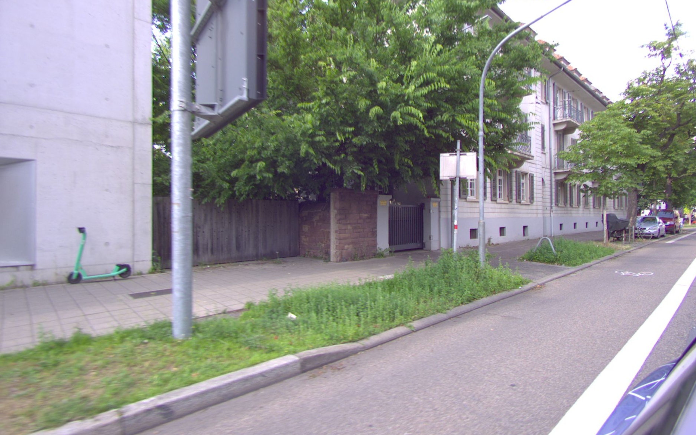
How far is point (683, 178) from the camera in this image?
33924 millimetres

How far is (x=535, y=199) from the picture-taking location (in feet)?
71.3

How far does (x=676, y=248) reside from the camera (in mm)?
16288

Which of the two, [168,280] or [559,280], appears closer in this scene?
[168,280]

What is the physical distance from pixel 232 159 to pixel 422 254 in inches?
283

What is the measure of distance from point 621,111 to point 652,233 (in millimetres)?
10761

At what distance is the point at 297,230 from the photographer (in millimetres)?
12853

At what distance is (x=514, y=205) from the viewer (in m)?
19.8

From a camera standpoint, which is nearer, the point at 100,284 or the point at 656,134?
the point at 100,284

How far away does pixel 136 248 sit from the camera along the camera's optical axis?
876 centimetres

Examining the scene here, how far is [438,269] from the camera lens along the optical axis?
766cm

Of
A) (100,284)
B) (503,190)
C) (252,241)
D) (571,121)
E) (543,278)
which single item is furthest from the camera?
(571,121)

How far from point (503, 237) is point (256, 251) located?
1300 cm

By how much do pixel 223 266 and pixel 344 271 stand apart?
3493 mm

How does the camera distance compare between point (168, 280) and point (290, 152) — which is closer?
point (168, 280)

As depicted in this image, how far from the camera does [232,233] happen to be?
11.2m

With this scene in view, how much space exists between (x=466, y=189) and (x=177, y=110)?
1381cm

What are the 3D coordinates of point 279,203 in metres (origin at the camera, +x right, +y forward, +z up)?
(-2.33, 12.36, 0.45)

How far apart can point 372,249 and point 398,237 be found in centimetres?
465

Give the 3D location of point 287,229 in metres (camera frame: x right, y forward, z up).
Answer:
(-2.09, 12.58, -0.38)

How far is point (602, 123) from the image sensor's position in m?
17.7

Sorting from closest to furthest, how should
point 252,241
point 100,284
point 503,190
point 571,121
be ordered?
1. point 100,284
2. point 252,241
3. point 503,190
4. point 571,121

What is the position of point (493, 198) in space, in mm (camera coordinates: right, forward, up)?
(7108, 17979, 912)
